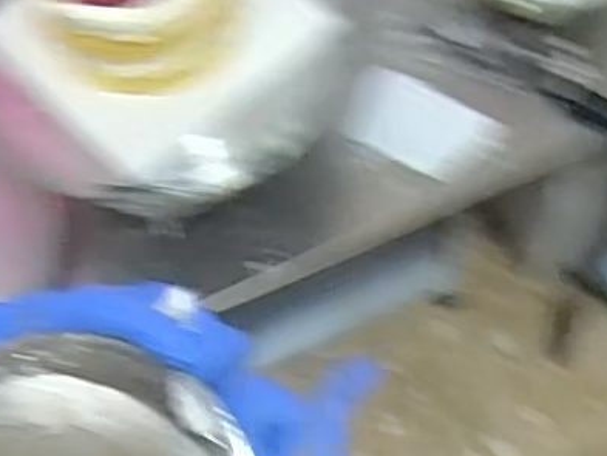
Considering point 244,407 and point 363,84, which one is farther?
point 363,84

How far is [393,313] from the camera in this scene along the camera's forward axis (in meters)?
1.554

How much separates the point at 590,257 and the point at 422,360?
0.330 m

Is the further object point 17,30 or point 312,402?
point 17,30

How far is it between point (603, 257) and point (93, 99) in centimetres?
90.3

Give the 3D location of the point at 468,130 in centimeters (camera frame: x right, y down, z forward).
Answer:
(15.6, -9.1, 84.5)

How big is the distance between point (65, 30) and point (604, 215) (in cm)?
90.5

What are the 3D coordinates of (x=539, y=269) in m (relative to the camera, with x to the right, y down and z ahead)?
(0.394, 0.069, 1.465)

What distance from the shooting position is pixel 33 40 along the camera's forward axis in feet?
2.401

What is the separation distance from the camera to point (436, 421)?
4.747 feet

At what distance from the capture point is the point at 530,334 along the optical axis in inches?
58.68

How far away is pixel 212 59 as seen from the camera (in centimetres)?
70.9

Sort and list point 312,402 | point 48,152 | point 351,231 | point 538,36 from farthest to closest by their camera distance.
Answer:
point 538,36 → point 351,231 → point 48,152 → point 312,402

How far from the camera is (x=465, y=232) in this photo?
4.885 feet

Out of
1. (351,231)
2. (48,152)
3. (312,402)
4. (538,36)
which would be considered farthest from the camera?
(538,36)

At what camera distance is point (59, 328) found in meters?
0.411

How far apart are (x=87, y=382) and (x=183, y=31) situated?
1.063ft

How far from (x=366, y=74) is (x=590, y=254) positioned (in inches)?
26.20

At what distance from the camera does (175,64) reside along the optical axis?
0.698m

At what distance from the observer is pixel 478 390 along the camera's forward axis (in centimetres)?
146.7

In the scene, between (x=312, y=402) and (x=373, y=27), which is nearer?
(x=312, y=402)

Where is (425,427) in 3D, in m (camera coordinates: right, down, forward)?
(0.201, 0.329, 1.444)

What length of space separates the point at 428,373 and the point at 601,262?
343 millimetres
